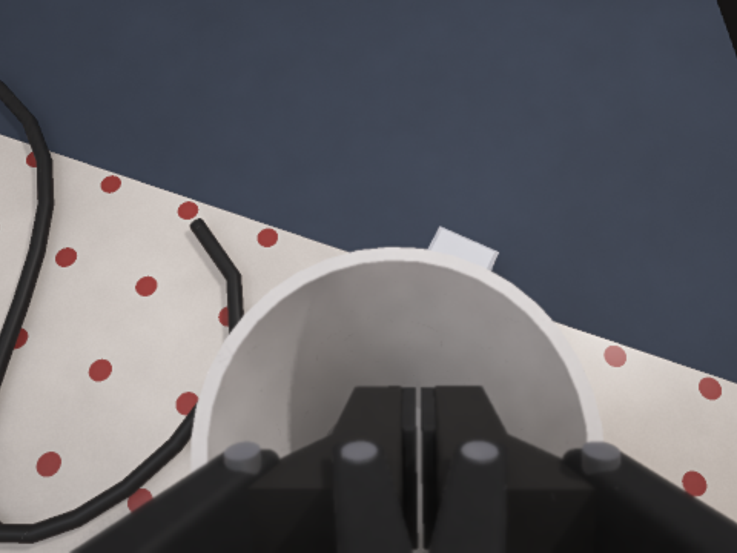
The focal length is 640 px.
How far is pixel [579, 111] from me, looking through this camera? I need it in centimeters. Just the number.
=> 26
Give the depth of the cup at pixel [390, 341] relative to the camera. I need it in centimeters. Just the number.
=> 17
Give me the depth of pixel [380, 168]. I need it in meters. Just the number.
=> 0.25
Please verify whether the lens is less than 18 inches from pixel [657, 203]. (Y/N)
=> Y
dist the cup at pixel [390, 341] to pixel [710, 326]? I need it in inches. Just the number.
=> 5
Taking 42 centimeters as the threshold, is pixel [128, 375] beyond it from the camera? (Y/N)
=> N
